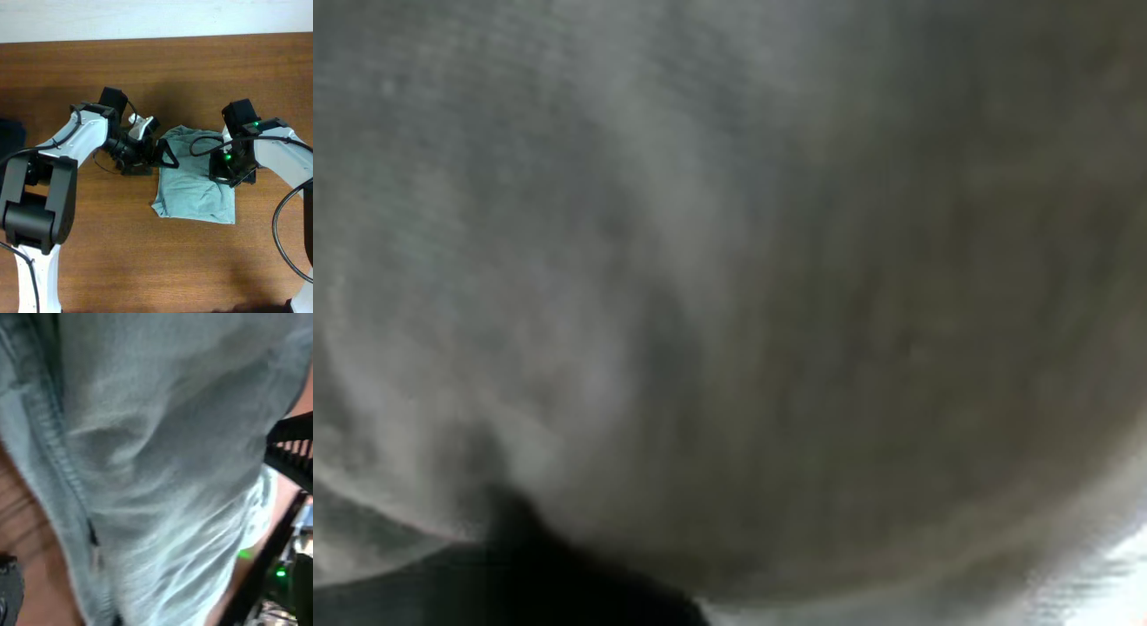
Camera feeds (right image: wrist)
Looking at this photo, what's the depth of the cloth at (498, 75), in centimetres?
That's 9 centimetres.
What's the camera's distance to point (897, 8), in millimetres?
Its depth is about 81 millimetres.
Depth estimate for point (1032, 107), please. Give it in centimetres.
Point (1032, 107) sits about 8 centimetres away.
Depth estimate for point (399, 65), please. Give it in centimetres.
9 centimetres or so.
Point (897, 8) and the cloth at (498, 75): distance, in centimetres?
Just about 3 centimetres.
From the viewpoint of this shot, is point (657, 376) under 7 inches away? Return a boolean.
true
